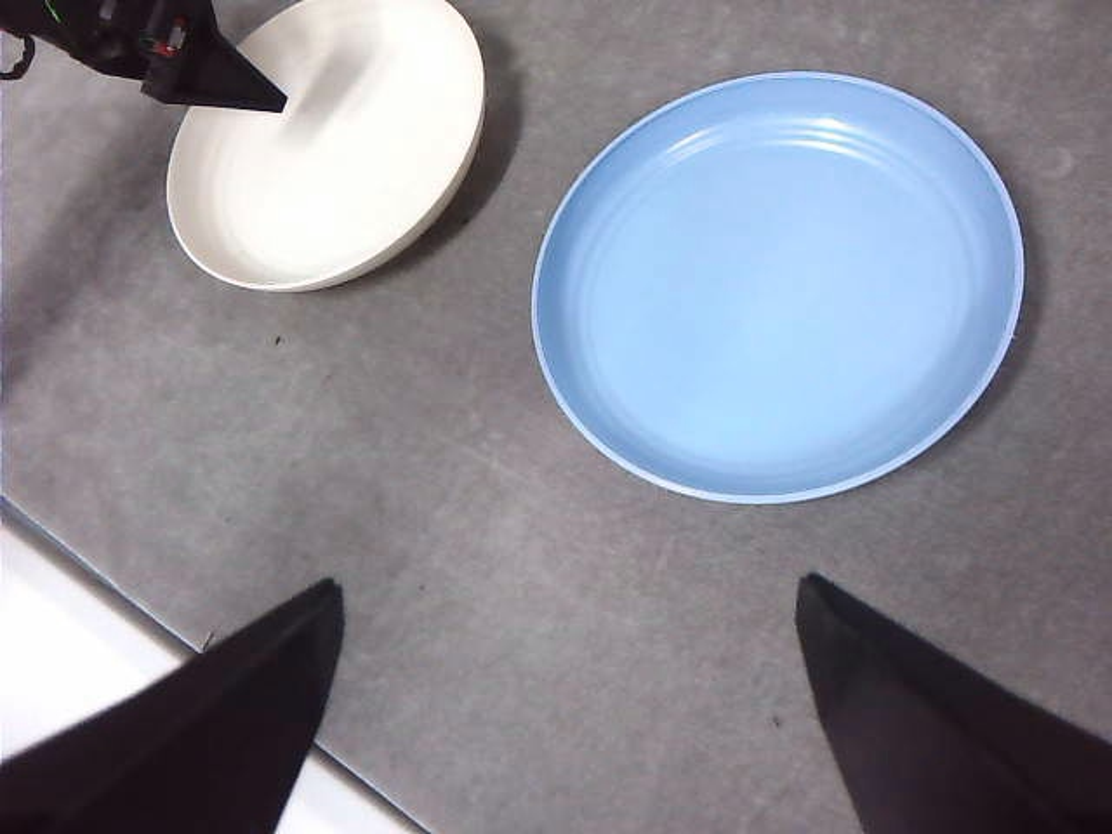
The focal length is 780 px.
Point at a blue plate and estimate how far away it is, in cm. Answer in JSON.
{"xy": [781, 287], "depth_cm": 34.9}
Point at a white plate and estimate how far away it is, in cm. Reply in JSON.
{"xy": [330, 150], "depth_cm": 45.9}
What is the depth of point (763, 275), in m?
0.353
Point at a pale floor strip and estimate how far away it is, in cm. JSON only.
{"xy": [70, 662], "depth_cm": 39.7}
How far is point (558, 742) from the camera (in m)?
0.317
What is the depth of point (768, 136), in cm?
37.1
